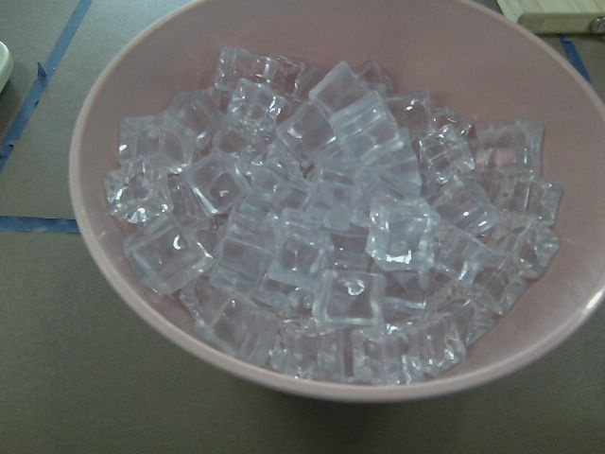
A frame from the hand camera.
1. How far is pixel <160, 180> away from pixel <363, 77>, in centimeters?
roughly 12.5 centimeters
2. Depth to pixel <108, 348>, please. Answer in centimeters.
roughly 21.4 centimeters
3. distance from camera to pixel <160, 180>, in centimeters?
roughly 18.0 centimeters
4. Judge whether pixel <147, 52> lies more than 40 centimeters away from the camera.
no
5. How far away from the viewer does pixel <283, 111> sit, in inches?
roughly 8.7 inches
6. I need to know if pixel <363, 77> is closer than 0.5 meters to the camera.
yes
